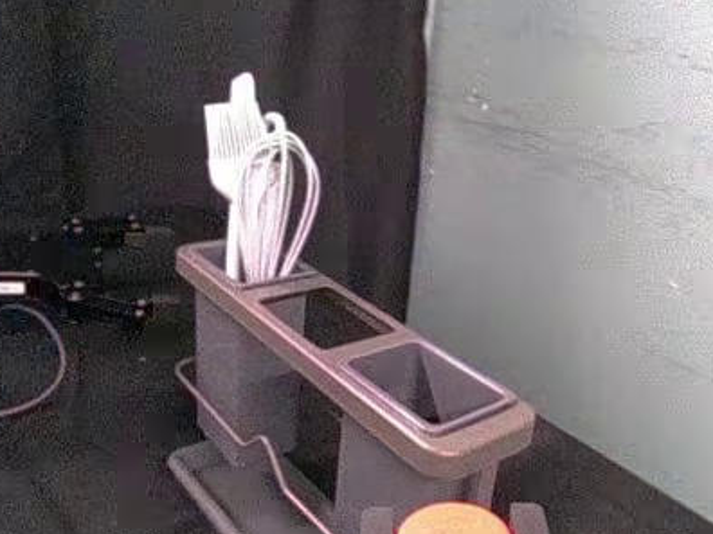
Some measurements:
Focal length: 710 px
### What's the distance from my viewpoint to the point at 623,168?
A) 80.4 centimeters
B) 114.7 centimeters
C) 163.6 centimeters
A)

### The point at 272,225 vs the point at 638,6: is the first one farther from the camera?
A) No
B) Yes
A)

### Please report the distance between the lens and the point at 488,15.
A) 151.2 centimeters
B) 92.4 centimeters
B)

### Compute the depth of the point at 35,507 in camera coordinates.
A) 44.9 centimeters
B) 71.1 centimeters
A)

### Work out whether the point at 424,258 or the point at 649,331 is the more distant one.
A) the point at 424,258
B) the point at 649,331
A)

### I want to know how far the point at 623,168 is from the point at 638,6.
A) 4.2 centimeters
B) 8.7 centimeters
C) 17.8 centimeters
C)

